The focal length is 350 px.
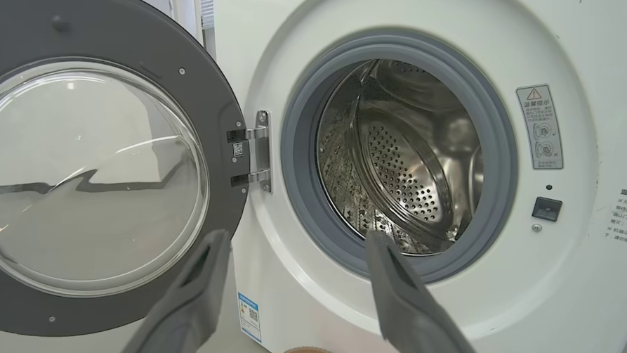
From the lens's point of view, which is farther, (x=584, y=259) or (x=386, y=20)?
(x=386, y=20)

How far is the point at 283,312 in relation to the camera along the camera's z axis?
0.631m

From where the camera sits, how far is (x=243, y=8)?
1.578 feet

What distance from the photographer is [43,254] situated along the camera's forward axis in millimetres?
367

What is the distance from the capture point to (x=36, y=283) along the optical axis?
14.76 inches

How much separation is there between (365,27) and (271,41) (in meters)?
0.137

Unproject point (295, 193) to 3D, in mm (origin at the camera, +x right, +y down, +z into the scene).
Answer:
(-31, 28, 556)

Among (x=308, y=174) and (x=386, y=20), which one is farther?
(x=308, y=174)

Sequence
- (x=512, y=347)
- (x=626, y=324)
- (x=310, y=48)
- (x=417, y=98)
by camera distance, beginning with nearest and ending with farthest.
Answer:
1. (x=626, y=324)
2. (x=512, y=347)
3. (x=310, y=48)
4. (x=417, y=98)

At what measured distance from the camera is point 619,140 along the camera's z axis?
0.292 m

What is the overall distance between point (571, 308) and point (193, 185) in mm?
452

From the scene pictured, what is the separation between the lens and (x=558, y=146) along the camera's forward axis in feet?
1.091

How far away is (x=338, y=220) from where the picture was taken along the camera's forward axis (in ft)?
1.949

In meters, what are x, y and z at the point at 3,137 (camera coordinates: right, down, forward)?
(-0.321, -0.041, 0.324)

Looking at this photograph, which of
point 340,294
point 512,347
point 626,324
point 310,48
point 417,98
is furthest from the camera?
point 417,98

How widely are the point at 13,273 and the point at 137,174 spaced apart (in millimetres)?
181

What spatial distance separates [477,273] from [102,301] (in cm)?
48.2

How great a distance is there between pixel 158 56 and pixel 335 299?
44.1cm

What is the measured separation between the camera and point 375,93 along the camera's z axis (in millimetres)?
737

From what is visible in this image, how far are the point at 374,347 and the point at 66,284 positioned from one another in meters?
0.429

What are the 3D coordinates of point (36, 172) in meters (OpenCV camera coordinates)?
(-0.300, -0.005, 0.344)

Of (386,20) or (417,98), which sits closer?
(386,20)

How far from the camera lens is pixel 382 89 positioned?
726mm
